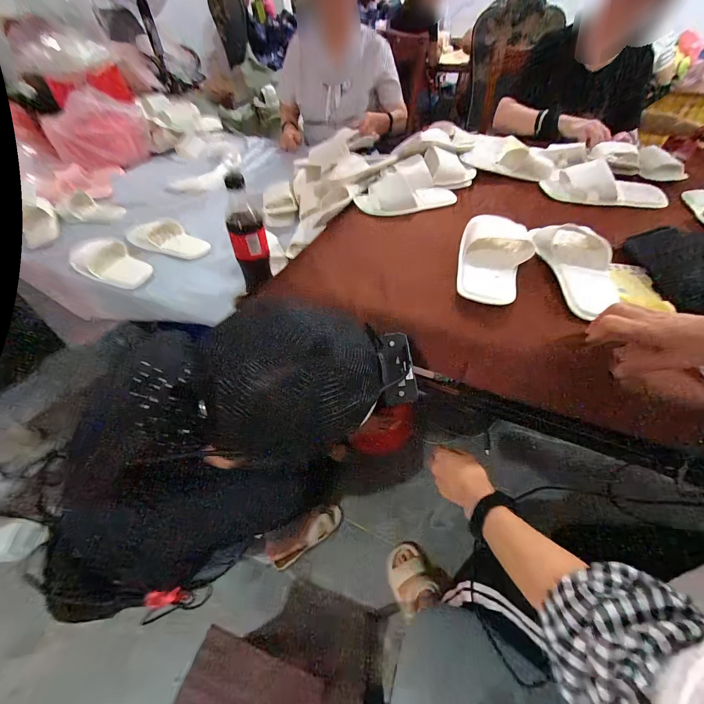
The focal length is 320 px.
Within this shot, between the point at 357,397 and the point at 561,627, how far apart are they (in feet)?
1.970

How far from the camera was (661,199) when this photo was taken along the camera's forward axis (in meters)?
0.737

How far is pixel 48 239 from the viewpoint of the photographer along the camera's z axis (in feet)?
2.656

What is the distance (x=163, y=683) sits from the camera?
2.574ft

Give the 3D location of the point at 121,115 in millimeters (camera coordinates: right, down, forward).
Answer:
(-729, -748, 1008)

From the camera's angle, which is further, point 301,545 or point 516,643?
point 301,545

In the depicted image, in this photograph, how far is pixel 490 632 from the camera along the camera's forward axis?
1.652 ft

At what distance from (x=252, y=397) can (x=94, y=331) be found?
62.5cm

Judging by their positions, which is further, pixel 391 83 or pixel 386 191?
pixel 391 83

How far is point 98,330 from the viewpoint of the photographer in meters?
1.021

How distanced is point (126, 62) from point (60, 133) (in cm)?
47.7

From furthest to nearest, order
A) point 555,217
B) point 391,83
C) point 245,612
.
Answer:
1. point 391,83
2. point 245,612
3. point 555,217

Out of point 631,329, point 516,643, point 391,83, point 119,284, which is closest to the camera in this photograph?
point 631,329

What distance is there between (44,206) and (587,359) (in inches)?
49.50

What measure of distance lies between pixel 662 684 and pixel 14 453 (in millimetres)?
1563

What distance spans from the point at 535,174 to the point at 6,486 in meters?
1.802

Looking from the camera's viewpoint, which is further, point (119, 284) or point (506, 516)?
point (119, 284)

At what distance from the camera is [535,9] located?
1767mm

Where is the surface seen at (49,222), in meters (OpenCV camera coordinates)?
(-0.776, -0.333, 0.819)

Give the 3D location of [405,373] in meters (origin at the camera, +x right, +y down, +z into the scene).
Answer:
(0.073, 0.030, 0.441)

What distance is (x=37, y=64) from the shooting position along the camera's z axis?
1.106 meters

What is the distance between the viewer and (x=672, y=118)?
72.81 inches

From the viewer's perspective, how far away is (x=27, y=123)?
1.131 metres
